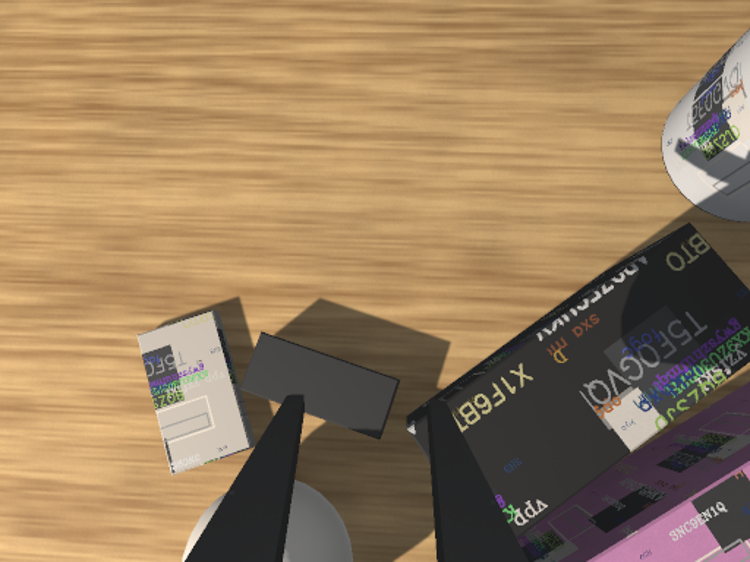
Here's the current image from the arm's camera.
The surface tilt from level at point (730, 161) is 90 deg.
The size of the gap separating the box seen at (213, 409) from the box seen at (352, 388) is 0.5 cm.
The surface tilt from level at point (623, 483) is 90 deg.
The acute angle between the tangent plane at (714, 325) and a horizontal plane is 0 deg.
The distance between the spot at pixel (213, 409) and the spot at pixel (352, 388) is 6.8 cm.
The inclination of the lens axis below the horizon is 79 deg.
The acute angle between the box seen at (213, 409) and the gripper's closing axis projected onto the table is 69 deg.
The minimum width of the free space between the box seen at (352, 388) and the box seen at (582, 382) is 0.8 cm.
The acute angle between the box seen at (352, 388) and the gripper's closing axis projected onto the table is 17 deg.
